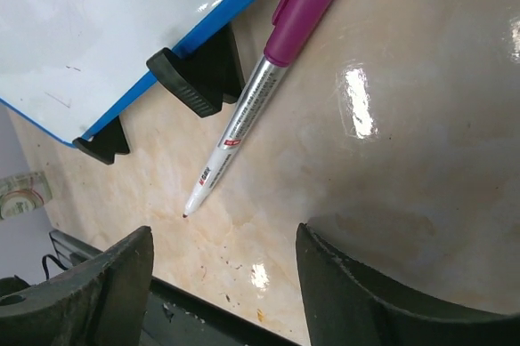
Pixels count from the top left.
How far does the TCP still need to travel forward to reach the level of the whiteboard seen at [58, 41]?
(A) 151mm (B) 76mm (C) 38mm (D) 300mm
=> (B)
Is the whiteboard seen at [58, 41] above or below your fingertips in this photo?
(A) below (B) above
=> (B)
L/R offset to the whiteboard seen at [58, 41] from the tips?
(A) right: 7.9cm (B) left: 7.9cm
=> (B)
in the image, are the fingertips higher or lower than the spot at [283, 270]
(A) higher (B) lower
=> (A)
